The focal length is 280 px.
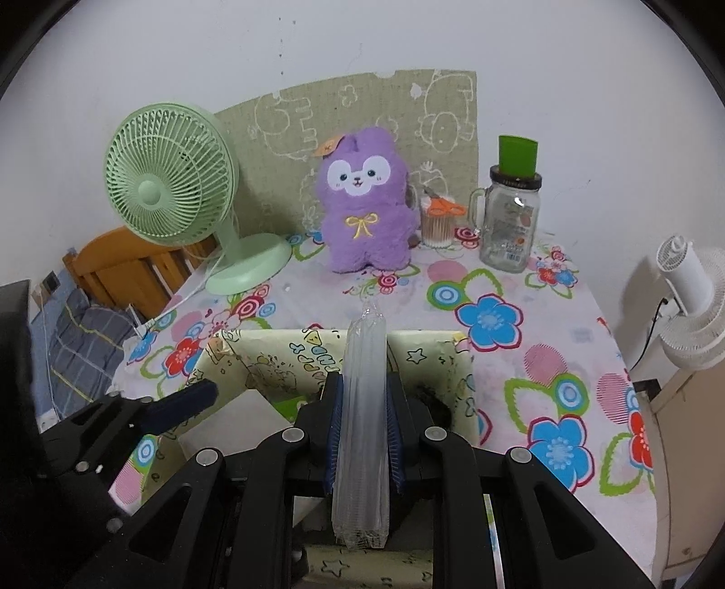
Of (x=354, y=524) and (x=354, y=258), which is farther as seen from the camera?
(x=354, y=258)

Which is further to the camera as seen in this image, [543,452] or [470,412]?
[543,452]

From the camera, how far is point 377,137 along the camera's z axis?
0.360 meters

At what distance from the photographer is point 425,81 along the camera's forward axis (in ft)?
0.999

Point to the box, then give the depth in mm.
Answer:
(435, 358), 187 mm

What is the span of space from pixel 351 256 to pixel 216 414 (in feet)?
0.912

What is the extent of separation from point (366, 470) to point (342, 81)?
0.473 m

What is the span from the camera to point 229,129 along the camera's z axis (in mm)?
391

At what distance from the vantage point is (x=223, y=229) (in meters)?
0.402

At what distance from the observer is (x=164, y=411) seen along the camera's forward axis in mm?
118

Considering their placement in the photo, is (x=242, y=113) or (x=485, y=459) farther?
(x=242, y=113)

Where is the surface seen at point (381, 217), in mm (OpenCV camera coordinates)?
(28, -124, 356)

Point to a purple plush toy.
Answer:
(367, 213)

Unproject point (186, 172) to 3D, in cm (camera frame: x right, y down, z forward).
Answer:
(-19.9, -15.8, 24.5)

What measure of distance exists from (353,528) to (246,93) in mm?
556

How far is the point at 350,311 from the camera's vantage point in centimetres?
34.8

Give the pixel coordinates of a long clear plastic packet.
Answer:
[365,354]

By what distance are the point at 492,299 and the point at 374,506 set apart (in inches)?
11.78

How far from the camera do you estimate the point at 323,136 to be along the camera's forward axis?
393 mm

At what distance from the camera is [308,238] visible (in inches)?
19.98
